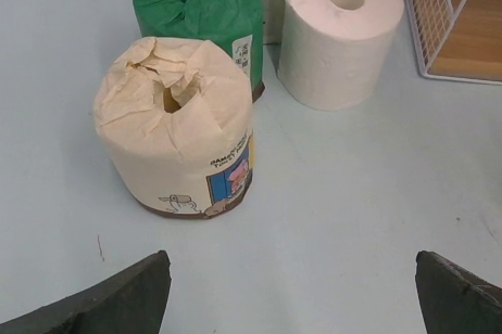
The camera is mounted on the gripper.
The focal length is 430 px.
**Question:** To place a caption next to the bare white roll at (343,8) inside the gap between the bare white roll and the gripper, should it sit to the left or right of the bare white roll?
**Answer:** Left.

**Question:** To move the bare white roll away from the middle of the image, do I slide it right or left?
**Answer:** Right.

